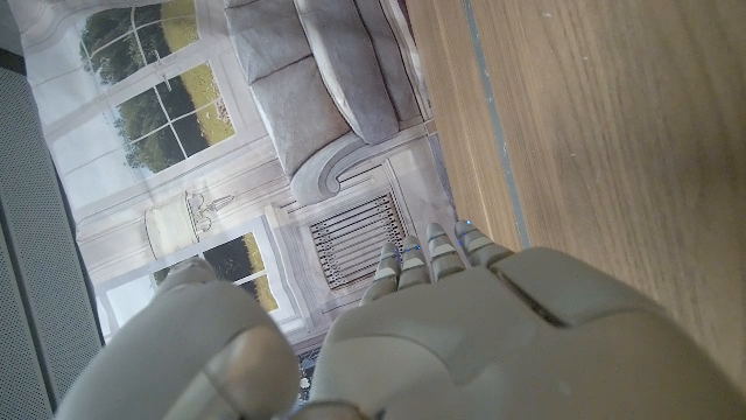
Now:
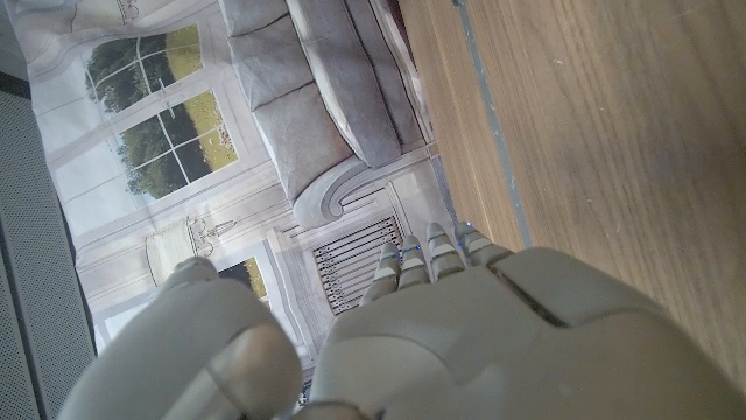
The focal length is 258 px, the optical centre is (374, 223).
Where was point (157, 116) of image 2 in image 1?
[154, 88]
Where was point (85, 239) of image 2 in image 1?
[85, 212]
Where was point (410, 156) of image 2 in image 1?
[408, 133]
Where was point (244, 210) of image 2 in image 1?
[241, 185]
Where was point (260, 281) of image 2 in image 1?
[258, 255]
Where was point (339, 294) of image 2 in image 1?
[336, 269]
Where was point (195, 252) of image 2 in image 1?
[194, 227]
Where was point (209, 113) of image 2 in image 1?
[206, 86]
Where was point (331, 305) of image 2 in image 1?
[328, 279]
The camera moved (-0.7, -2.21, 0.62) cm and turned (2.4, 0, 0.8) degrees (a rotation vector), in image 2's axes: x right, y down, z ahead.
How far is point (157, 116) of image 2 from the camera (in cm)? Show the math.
In image 1: (154, 88)
Lens distortion: small, but non-square pixels can throw off triangulation
Estimated depth ≈ 54.9 cm
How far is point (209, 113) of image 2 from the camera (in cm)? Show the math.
In image 1: (206, 86)
Lens distortion: small, but non-square pixels can throw off triangulation
Estimated depth ≈ 54.4 cm
